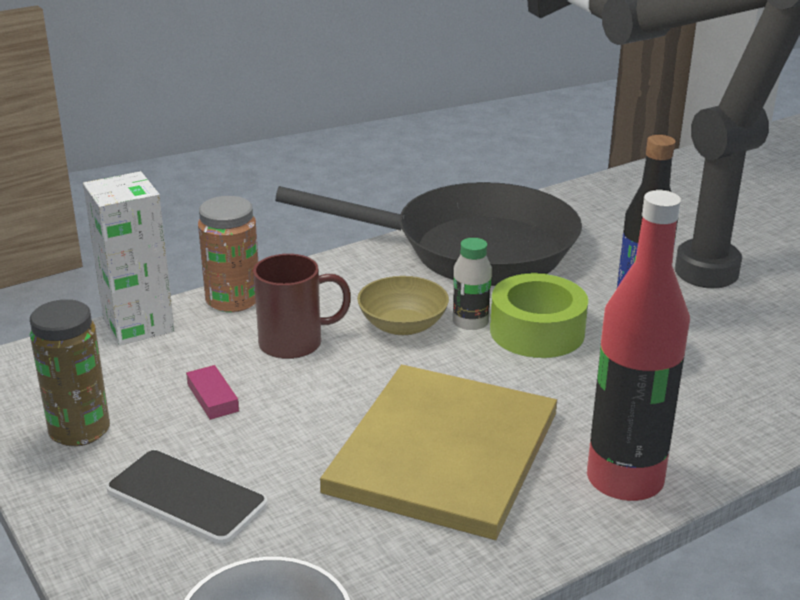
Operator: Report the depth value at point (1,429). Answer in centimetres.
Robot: About 118.5 centimetres.
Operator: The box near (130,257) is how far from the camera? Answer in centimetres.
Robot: It's about 127.7 centimetres away.
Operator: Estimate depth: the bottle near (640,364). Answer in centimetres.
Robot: The depth is 101.4 centimetres.
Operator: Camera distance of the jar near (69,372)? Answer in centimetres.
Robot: I'd say 110.9 centimetres.
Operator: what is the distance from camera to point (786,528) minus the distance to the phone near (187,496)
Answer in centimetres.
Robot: by 121.5 centimetres
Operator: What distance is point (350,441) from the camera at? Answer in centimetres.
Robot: It's roughly 113.8 centimetres from the lens.
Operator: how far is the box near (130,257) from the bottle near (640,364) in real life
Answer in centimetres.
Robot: About 58.7 centimetres.
